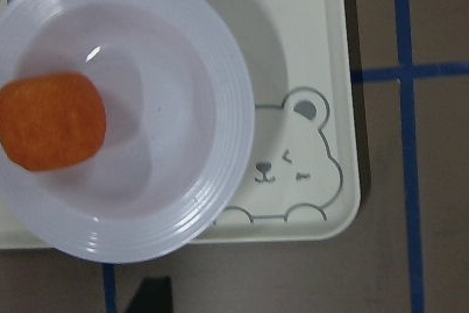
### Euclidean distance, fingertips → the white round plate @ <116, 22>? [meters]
0.311m

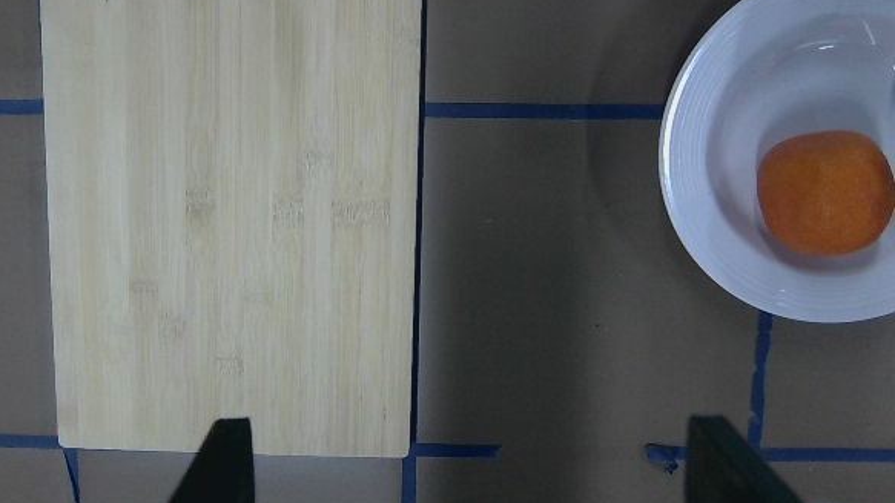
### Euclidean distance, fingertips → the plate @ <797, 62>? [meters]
0.398m

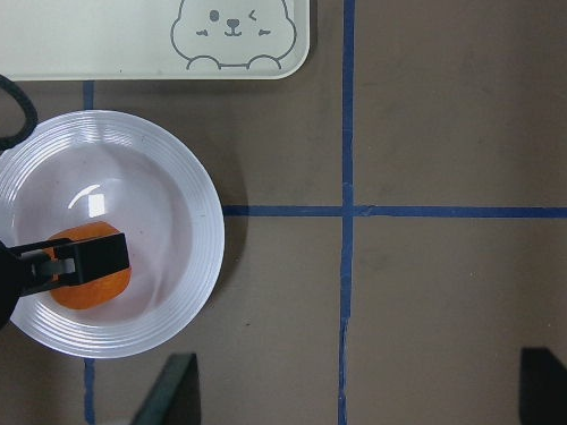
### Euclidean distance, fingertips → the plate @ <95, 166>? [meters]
0.395m

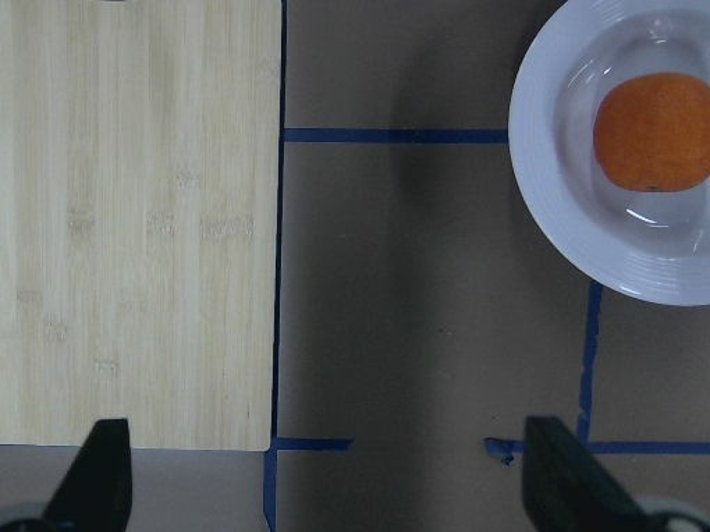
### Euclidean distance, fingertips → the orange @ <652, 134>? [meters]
0.368m

